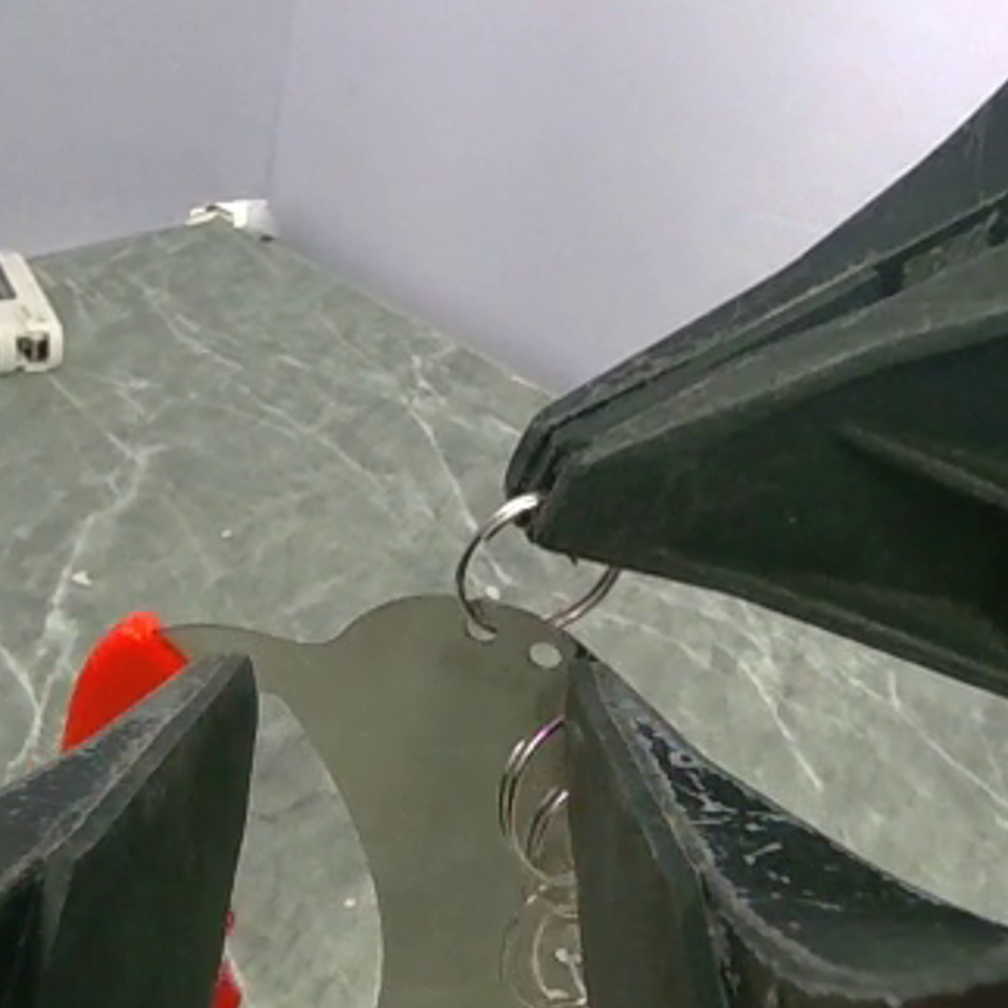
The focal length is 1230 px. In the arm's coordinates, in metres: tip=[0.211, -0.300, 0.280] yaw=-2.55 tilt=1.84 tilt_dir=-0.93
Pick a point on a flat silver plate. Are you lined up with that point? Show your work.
Flat silver plate: pixel (444, 822)
Where the gripper would land if lowered vertically: (432, 822)
Gap right in the image ~ 0.003 m
Gap up in the image ~ 0.002 m
Image right, in the arm's axes = (cos(yaw), sin(yaw)) = (cos(-2.55), sin(-2.55)) = (-0.830, -0.558)
Image up, in the arm's axes = (-sin(yaw), cos(yaw)) = (0.558, -0.830)
Move = gap right * image right + gap up * image up = 0.003 * (-0.830, -0.558) + 0.002 * (0.558, -0.830) = (-0.001, -0.003) m
New position = tip + move = (0.211, -0.300) + (-0.001, -0.003) = (0.210, -0.303) m
Length of the move = sqrt((-0.001)**2 + (-0.003)**2) = 0.003 m
Lined up (within 0.02 m)? 0.003 < 0.02, so yes
